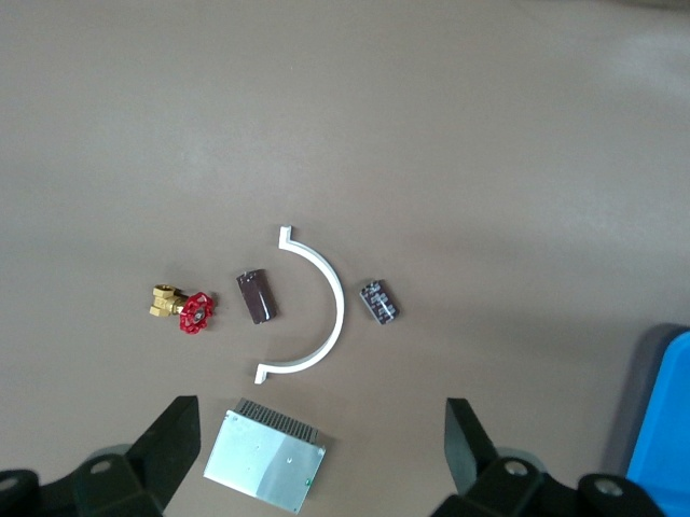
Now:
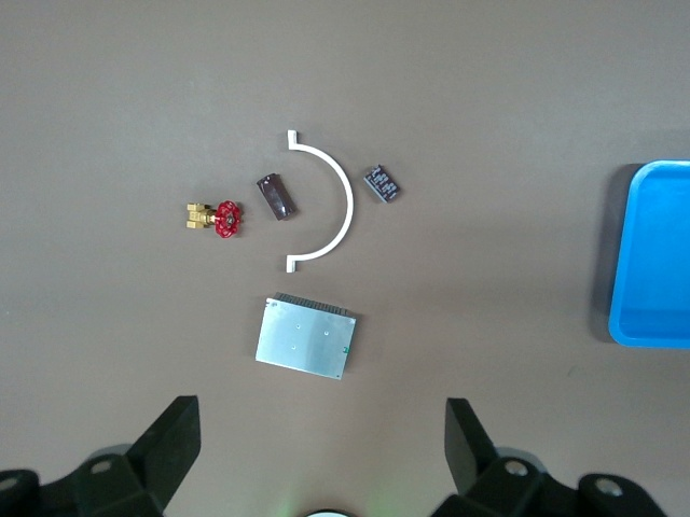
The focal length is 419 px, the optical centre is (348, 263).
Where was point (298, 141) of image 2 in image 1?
[291, 238]
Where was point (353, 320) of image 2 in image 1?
[322, 450]
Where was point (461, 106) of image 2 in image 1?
[484, 229]
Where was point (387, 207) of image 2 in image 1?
[382, 327]
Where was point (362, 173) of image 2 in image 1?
[359, 285]
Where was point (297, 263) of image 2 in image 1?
[268, 374]
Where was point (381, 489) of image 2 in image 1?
out of view
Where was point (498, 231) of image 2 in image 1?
[505, 373]
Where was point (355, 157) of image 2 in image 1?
[353, 265]
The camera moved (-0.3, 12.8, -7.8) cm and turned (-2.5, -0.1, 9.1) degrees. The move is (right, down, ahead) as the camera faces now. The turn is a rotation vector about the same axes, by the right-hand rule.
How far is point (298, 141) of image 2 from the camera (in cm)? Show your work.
In image 1: (291, 238)
Lens distortion: small
With the camera's turn undone = (291, 238) rotated by (2.5, 0.1, -9.1) degrees = (287, 229)
Parallax in y = 229 - 141 = 88 px
Pixels from centre = 229 - 263 = -34 px
Depth = (focal length * move down - pixels from centre * move ahead) / parallax = (419 * 12.8 - (-34) * (-7.8)) / 88 = (5363.2 - 265.2) / 88 = 5098 / 88 = 57.9 cm
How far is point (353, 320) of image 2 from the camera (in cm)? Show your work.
In image 1: (322, 450)
Lens distortion: small
With the camera's turn undone = (322, 450) rotated by (2.5, 0.1, -9.1) degrees = (351, 430)
Parallax in y = 430 - 320 = 110 px
Pixels from centre = 430 - 263 = 167 px
Depth = (focal length * move down - pixels from centre * move ahead) / parallax = (419 * 12.8 - 167 * (-7.8)) / 110 = (5363.2 - (-1302.6)) / 110 = 6665.8 / 110 = 60.6 cm
